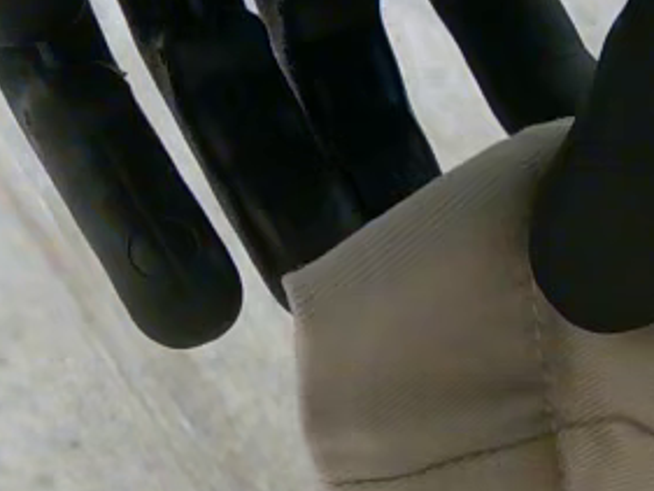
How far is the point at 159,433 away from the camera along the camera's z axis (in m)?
0.68

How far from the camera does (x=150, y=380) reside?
70.1 centimetres

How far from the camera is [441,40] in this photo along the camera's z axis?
91.9cm

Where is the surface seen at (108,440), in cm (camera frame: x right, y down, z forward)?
(-15.8, 14.3, 67.4)

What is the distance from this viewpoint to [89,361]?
0.70 meters

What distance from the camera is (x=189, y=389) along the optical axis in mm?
704

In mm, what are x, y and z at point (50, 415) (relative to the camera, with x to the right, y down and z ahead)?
(-198, 124, 674)

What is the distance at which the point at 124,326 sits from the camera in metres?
0.72

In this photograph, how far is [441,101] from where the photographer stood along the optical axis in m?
0.88

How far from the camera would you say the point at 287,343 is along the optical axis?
2.424ft

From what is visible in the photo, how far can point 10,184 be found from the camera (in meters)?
0.75
